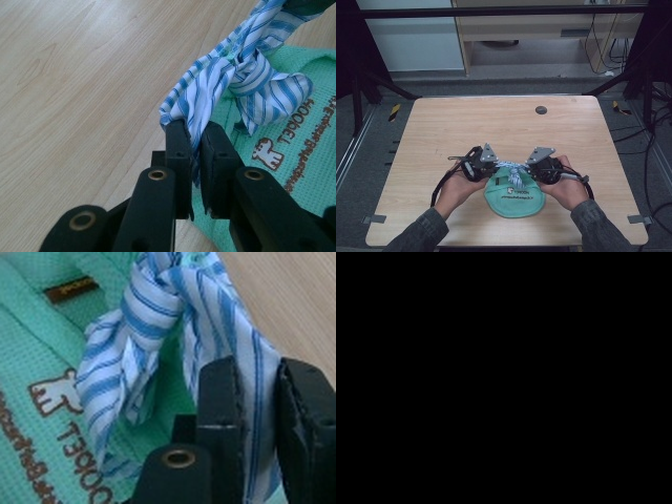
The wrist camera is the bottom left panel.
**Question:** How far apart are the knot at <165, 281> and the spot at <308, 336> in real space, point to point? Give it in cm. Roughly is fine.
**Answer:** 13 cm

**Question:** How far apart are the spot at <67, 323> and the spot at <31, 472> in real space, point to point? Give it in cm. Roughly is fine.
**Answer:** 7 cm

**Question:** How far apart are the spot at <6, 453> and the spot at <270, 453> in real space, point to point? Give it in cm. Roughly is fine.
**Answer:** 12 cm

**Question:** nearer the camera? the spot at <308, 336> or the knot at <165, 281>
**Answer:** the knot at <165, 281>

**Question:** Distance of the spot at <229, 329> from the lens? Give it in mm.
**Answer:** 90 mm

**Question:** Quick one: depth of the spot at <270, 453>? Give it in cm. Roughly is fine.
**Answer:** 9 cm

